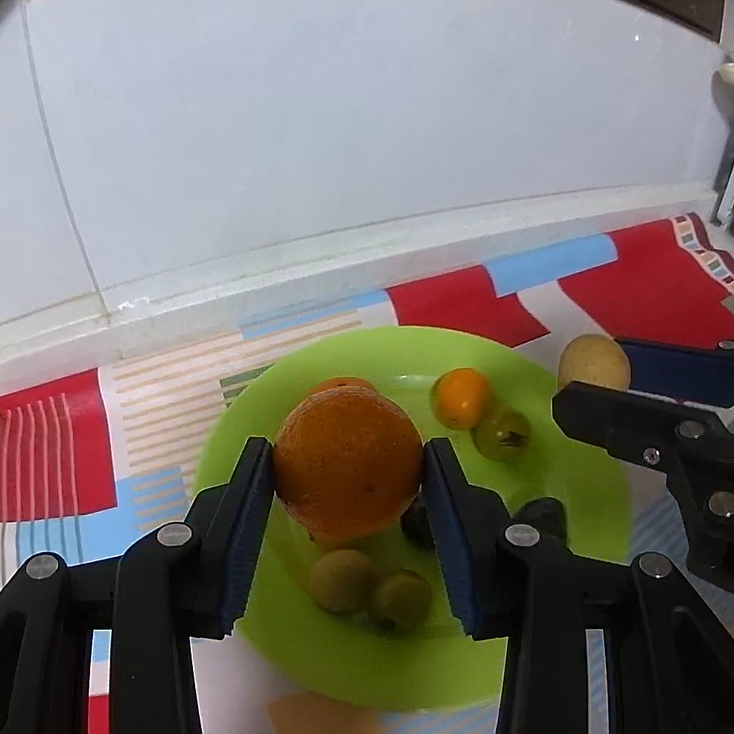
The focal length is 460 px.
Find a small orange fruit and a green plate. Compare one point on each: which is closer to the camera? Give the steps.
Small orange fruit: at (462, 393), depth: about 23.6 cm
Green plate: at (433, 666), depth: about 14.7 cm
Comparison: 14.7 < 23.6
Closer to the camera: green plate
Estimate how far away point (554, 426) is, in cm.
23.4
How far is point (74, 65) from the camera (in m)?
0.171
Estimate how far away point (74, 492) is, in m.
0.215
